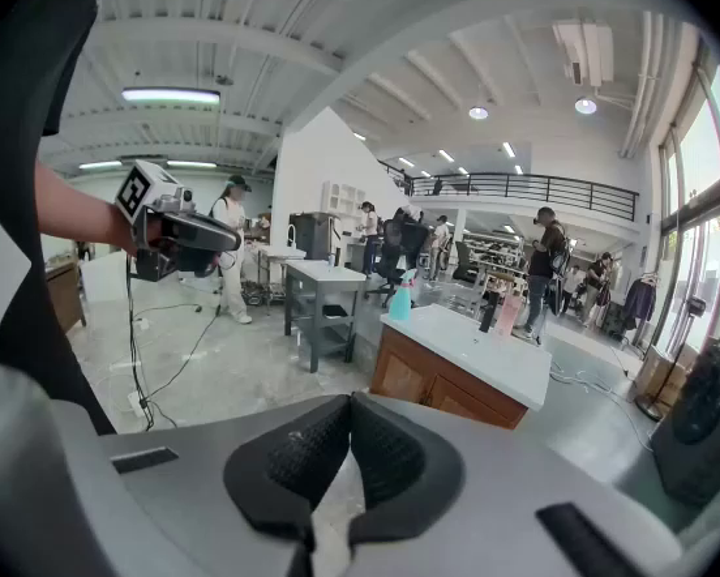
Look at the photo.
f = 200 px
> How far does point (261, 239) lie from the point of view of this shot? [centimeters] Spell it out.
three hundred forty centimetres
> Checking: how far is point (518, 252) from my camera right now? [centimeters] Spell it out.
five hundred thirty-six centimetres
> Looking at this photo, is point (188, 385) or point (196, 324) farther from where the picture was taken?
point (196, 324)
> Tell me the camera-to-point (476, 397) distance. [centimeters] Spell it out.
fifty-two centimetres
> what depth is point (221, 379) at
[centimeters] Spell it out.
one hundred twenty-three centimetres
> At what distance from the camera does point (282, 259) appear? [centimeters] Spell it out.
two hundred twenty centimetres
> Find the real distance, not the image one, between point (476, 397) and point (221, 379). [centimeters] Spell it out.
one hundred sixty-three centimetres
